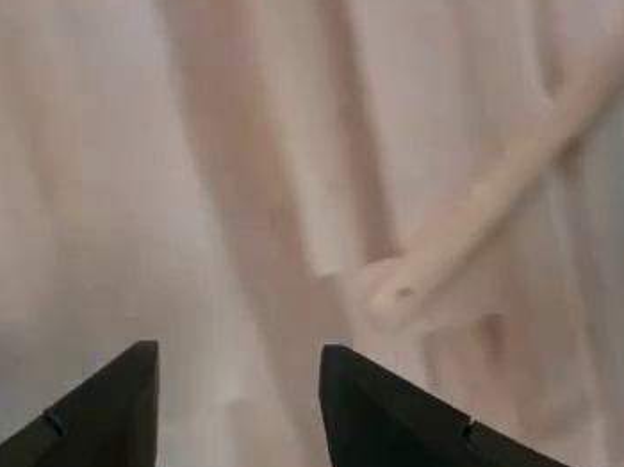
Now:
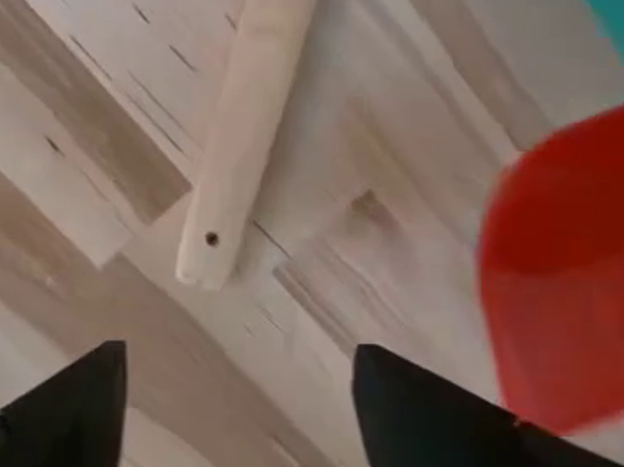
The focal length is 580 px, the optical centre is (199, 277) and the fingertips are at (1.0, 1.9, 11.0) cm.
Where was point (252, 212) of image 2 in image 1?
[434, 290]
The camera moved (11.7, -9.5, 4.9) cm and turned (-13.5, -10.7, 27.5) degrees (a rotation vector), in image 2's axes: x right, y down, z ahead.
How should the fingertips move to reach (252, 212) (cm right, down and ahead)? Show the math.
In image 1: (434, 290)
Lens distortion: small
Corrected for the turn = (434, 290) rotated by (13.5, 10.7, -27.5) degrees = (524, -6)
Disparity in x = 524 - 252 = 272 px
Pixels from centre = 524 - 199 = 325 px
Depth = (focal length · move right - pixels from centre · move ahead) / disparity = (580 · 11.7 - 325 · 4.9) / 272 = (6786 - 1592.5) / 272 = 5193.5 / 272 = 19.1 cm
Right of the camera = (x - centre x) · depth / focal length = (252 - 199) · 19.1 / 580 = 1.7 cm
Down from the camera = (y - centre y) · depth / focal length = (212 - 277) · 19.1 / 580 = -2.1 cm
From the fingertips = (right, down, depth) - fingertips = (1.7, -2.1, 19.1) - (1.0, 1.9, 11.0) = (0.7, -4.0, 8.1) cm
Would closing now pinch that exact spot? no
